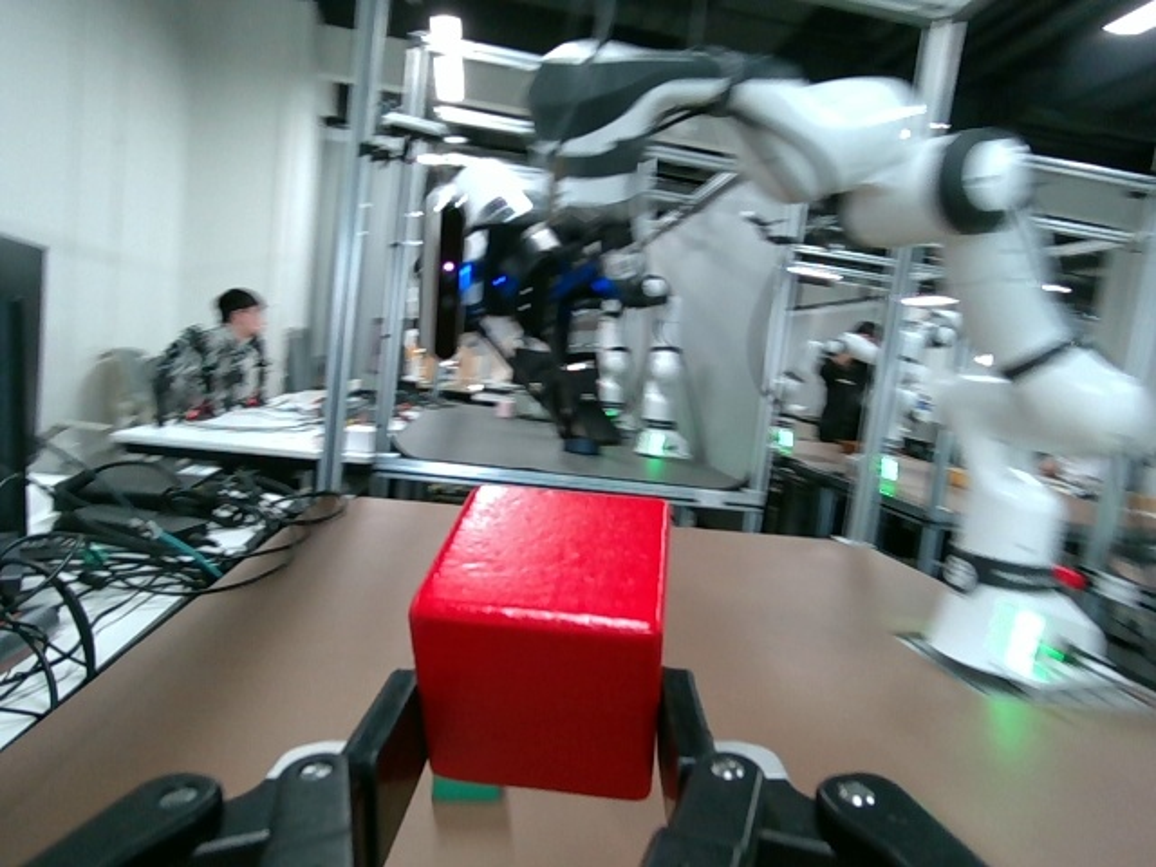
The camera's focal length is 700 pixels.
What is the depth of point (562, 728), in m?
0.145
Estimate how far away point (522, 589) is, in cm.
14.1
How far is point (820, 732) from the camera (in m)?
0.692
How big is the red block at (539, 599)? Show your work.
Real size ≈ 6.6 cm
Opposite edges: (524, 786), (548, 490)
Apparent size = √((548 - 524)² + (786 - 490)²) = 297 px
